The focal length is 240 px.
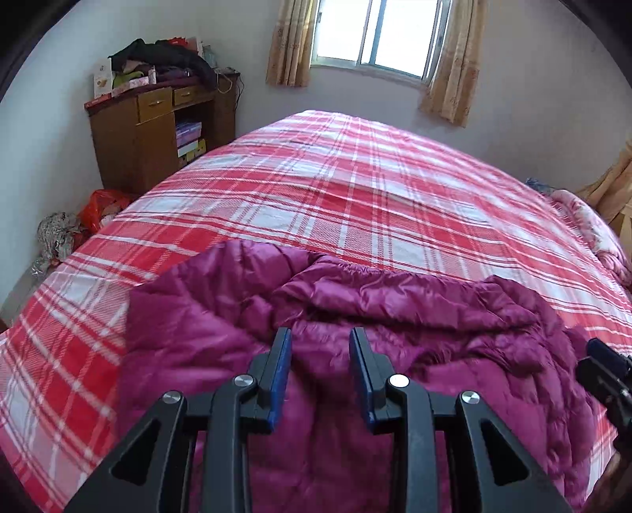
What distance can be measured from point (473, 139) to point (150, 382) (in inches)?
90.22

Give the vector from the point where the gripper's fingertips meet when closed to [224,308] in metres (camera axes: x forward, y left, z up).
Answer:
(0.029, 0.065, 0.009)

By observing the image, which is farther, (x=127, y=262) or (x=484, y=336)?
(x=127, y=262)

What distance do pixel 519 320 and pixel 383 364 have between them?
0.576 ft

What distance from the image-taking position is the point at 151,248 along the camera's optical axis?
0.228 metres

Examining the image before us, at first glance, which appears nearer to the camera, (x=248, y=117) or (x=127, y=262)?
(x=127, y=262)

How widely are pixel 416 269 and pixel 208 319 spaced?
0.710 feet

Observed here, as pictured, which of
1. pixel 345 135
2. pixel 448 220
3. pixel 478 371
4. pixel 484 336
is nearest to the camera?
pixel 478 371

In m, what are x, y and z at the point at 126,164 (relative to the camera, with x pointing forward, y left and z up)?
(1.063, 1.207, 0.672)

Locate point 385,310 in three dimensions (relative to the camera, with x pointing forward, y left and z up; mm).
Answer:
(168, -48, -28)

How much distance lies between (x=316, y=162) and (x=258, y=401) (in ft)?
1.484

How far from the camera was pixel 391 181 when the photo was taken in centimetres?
43.3

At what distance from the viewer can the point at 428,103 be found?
1.409 m

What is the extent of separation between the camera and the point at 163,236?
24.2 cm

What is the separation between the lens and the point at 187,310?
147mm

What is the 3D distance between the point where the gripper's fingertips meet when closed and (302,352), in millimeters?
21

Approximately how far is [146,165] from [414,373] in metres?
1.634

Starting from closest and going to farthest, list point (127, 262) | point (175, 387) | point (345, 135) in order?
point (175, 387) → point (127, 262) → point (345, 135)

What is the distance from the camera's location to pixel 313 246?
0.261 meters

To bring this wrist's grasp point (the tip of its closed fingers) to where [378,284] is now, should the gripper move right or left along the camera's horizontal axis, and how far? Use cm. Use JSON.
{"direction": "right", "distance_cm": 4.6}

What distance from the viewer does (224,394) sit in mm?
68

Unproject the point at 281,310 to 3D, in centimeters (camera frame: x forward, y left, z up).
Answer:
(16.5, 2.6, -2.7)

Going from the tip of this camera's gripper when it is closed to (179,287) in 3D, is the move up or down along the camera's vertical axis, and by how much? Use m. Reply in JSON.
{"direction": "up", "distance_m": 0.023}

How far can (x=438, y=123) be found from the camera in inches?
60.63

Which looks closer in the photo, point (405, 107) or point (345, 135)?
point (345, 135)

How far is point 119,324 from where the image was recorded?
0.518 ft

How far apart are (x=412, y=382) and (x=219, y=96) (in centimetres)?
218.1
